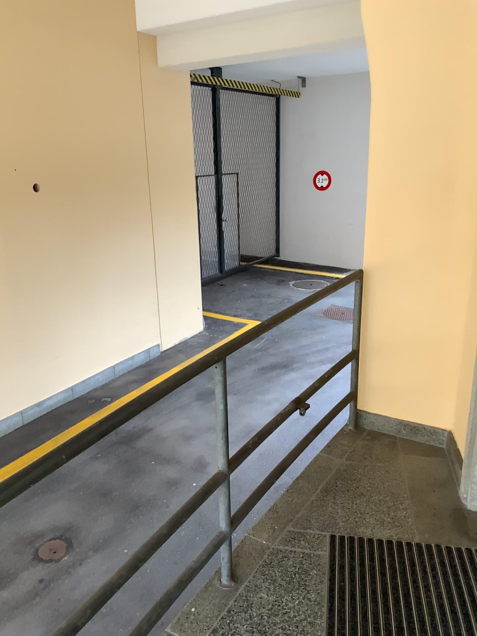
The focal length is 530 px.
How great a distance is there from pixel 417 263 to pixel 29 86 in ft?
12.3

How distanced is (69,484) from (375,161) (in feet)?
10.6

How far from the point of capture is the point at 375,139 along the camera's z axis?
2668 mm

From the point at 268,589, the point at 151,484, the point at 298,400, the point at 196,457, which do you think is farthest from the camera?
the point at 196,457

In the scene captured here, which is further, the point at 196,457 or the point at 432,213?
the point at 196,457

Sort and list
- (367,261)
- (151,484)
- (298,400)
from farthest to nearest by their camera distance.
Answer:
(151,484) → (367,261) → (298,400)

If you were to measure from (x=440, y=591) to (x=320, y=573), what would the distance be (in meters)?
0.43

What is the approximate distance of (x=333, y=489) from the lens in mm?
2508

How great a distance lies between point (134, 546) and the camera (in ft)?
11.2

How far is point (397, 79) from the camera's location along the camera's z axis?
2533 millimetres

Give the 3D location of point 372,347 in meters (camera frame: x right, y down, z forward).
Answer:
(0.75, 0.20, 2.94)

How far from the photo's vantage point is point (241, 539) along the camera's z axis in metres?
2.17

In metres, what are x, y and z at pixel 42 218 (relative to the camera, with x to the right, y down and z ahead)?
(-1.81, -0.86, 4.91)

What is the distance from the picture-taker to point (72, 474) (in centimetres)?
423

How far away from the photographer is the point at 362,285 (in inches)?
112

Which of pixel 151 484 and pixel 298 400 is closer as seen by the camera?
pixel 298 400

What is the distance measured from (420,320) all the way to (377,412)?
61 cm

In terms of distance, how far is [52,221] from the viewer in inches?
196

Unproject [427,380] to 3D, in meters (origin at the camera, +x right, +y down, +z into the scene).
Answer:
(1.03, 0.37, 2.86)

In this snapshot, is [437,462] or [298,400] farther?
[437,462]

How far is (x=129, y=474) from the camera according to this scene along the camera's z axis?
414 cm

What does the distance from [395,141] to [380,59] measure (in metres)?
0.39

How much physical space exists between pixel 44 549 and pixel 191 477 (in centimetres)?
118
